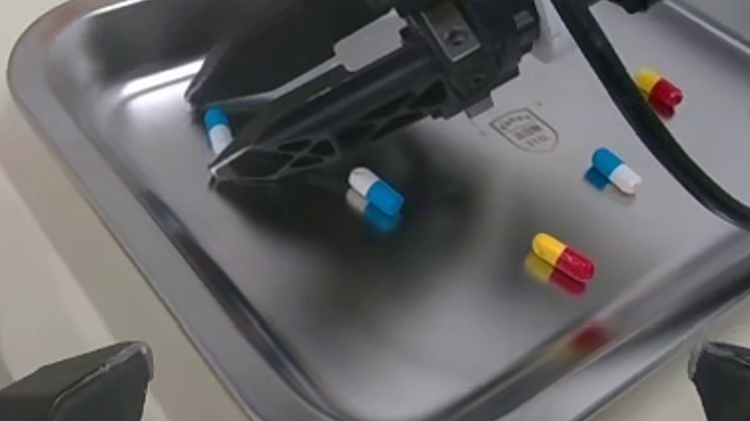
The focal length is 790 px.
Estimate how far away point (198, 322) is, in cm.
17.7
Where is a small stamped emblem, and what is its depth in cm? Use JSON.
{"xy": [523, 128], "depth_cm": 28.1}
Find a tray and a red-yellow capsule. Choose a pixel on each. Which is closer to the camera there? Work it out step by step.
Tray: pixel (403, 354), depth: about 21.0 cm
Red-yellow capsule: pixel (657, 82), depth: about 30.0 cm
Compare the depths: 21.0 < 30.0
Answer: tray
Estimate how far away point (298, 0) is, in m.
0.251
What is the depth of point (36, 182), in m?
0.237
